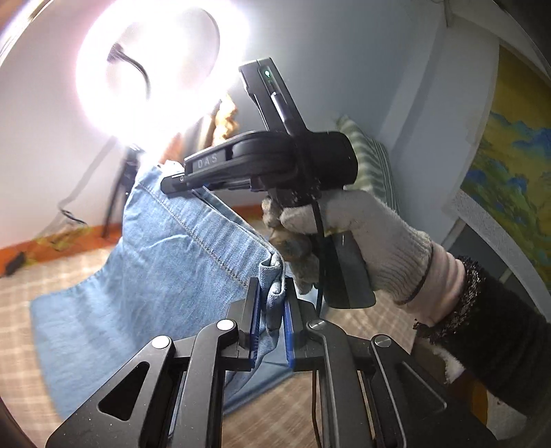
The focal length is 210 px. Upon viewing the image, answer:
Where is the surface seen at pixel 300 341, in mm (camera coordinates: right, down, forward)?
(10, 41, 68)

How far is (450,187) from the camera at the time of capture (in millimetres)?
578

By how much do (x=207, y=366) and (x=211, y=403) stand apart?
0.015 m

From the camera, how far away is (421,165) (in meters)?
0.622

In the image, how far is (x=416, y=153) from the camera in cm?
61.7

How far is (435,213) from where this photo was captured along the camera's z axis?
2.102 feet

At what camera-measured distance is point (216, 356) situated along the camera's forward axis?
0.188 ft

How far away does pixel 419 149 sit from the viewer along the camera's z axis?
23.94 inches

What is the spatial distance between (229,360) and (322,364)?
0.032 metres

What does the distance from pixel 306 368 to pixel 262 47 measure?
1.503 ft

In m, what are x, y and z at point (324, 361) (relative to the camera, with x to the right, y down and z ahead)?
(0.017, 0.045, 0.060)

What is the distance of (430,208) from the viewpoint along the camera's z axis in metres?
0.648

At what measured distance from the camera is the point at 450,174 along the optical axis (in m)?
0.567

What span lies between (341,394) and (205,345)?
0.151ft
